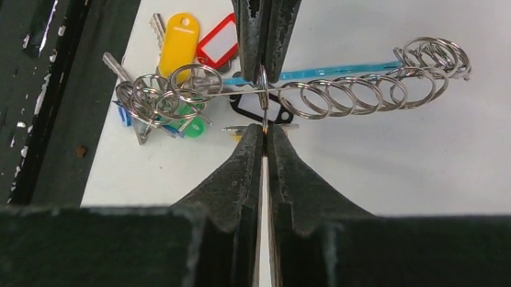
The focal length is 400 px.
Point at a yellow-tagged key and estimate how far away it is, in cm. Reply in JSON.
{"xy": [183, 28], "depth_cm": 27.5}
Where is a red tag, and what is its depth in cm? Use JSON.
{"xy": [218, 46], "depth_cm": 28.0}
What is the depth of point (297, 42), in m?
0.29
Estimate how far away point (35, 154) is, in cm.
25.8
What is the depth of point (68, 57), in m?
0.27
